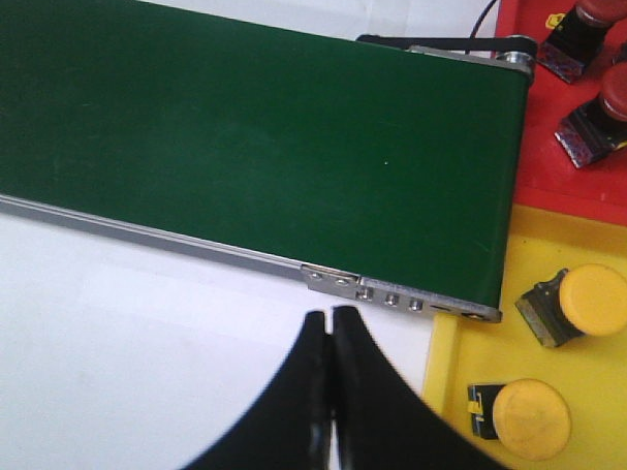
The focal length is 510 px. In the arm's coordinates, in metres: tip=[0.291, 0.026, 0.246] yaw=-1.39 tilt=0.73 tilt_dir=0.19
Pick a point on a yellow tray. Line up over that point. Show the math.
Yellow tray: pixel (606, 377)
Where the gripper would land: (343, 384)
Offset right in the image ≈ 0.168 m
Offset up in the image ≈ 0.005 m
Image right, in the arm's axes = (cos(yaw), sin(yaw)) = (cos(-1.39), sin(-1.39)) = (0.180, -0.984)
Image up, in the arm's axes = (-sin(yaw), cos(yaw)) = (0.984, 0.180)
Move = offset right × image right + offset up × image up = 0.168 × (0.180, -0.984) + 0.005 × (0.984, 0.180) = (0.035, -0.164) m
Goal = tip + move = (0.291, 0.026) + (0.035, -0.164) = (0.326, -0.138) m
Distance to move = √(0.035² + (-0.164)²) = 0.168 m
Lined up before moving (within 0.02 m)? 0.168 ≥ 0.02, so no
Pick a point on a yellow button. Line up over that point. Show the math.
Yellow button: pixel (595, 294)
Where the gripper would land: (343, 384)
Offset right in the image ≈ 0.134 m
Offset up in the image ≈ 0.043 m
Image right, in the arm's axes = (cos(yaw), sin(yaw)) = (cos(-1.39), sin(-1.39)) = (0.180, -0.984)
Image up, in the arm's axes = (-sin(yaw), cos(yaw)) = (0.984, 0.180)
Move = offset right × image right + offset up × image up = 0.134 × (0.180, -0.984) + 0.043 × (0.984, 0.180) = (0.066, -0.124) m
Goal = tip + move = (0.291, 0.026) + (0.066, -0.124) = (0.357, -0.098) m
Distance to move = √(0.066² + (-0.124)²) = 0.140 m
Lined up before moving (within 0.02 m)? 0.140 ≥ 0.02, so no
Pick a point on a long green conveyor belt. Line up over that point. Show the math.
Long green conveyor belt: pixel (328, 155)
Where the gripper would land: (343, 384)
Offset right in the image ≈ -0.006 m
Offset up in the image ≈ 0.130 m
Image right, in the arm's axes = (cos(yaw), sin(yaw)) = (cos(-1.39), sin(-1.39)) = (0.180, -0.984)
Image up, in the arm's axes = (-sin(yaw), cos(yaw)) = (0.984, 0.180)
Move = offset right × image right + offset up × image up = -0.006 × (0.180, -0.984) + 0.130 × (0.984, 0.180) = (0.127, 0.029) m
Goal = tip + move = (0.291, 0.026) + (0.127, 0.029) = (0.418, 0.055) m
Distance to move = √(0.127² + 0.029²) = 0.130 m
Lined up before moving (within 0.02 m)? 0.130 ≥ 0.02, so no
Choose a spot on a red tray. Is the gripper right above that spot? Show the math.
Red tray: pixel (612, 190)
Where the gripper would land: (343, 384)
Offset right in the image ≈ 0.192 m
Offset up in the image ≈ 0.130 m
Image right, in the arm's axes = (cos(yaw), sin(yaw)) = (cos(-1.39), sin(-1.39)) = (0.180, -0.984)
Image up, in the arm's axes = (-sin(yaw), cos(yaw)) = (0.984, 0.180)
Move = offset right × image right + offset up × image up = 0.192 × (0.180, -0.984) + 0.130 × (0.984, 0.180) = (0.162, -0.166) m
Goal = tip + move = (0.291, 0.026) + (0.162, -0.166) = (0.453, -0.140) m
Distance to move = √(0.162² + (-0.166)²) = 0.232 m
Lined up (within 0.02 m)? 0.232 ≥ 0.02, so no
